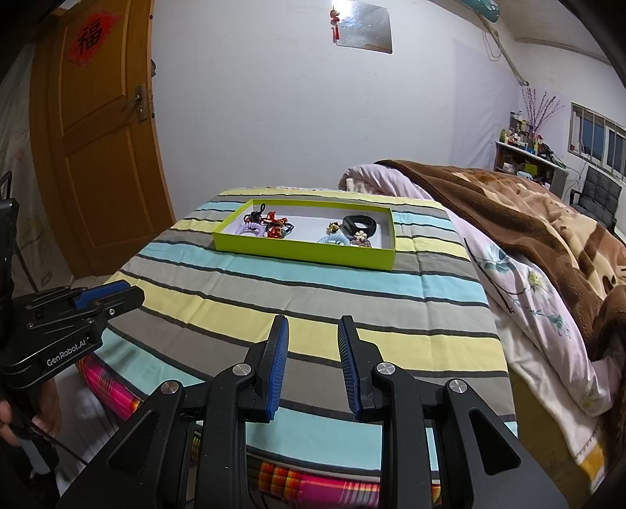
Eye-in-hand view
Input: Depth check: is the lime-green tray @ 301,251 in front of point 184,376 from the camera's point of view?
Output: No.
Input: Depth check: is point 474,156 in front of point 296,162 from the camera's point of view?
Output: No.
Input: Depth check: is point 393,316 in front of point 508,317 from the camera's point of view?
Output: Yes.
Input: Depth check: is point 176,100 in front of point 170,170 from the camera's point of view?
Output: Yes.
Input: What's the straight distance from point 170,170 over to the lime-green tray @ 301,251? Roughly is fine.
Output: 1356 mm.
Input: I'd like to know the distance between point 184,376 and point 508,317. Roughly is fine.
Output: 535 mm.
